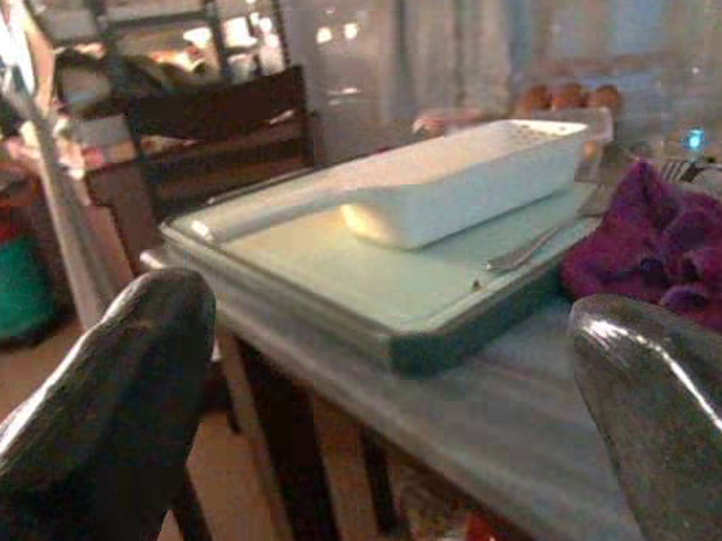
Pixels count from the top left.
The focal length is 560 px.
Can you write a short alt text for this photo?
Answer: A gripper's two dark fingers open in front of a table with a white container on a tray, a fork and a purple cloth.
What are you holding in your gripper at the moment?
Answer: Nothing, it's empty.
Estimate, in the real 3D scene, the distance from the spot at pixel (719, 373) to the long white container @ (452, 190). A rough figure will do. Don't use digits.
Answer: three hundred seventeen millimetres
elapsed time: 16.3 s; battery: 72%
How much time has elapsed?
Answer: 16.3 s
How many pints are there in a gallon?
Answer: There are eight pints in a gallon.
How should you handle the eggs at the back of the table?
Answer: Gently, with a light grip.
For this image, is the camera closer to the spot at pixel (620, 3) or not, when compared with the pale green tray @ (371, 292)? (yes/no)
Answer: no
